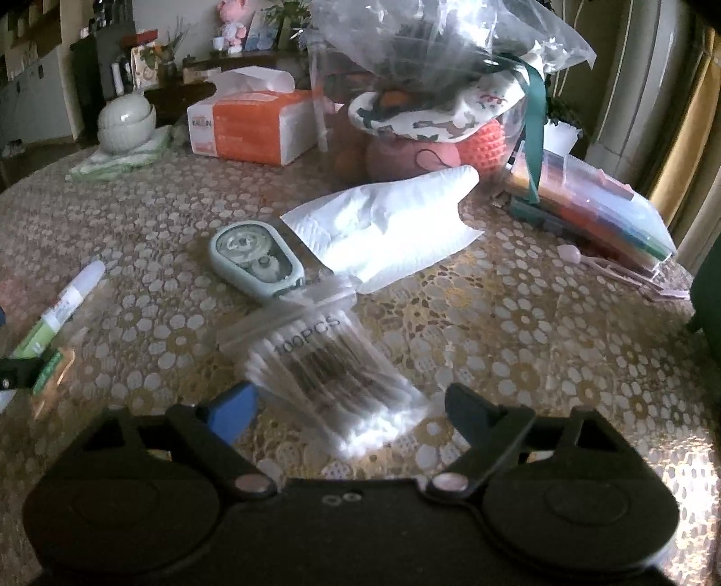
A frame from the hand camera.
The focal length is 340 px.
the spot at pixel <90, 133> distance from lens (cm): 181.6
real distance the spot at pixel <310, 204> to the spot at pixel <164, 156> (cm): 26.4
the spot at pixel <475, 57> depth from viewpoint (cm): 17.6
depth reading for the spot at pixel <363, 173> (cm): 28.2
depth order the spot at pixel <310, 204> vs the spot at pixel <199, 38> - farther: spot at pixel <199, 38>
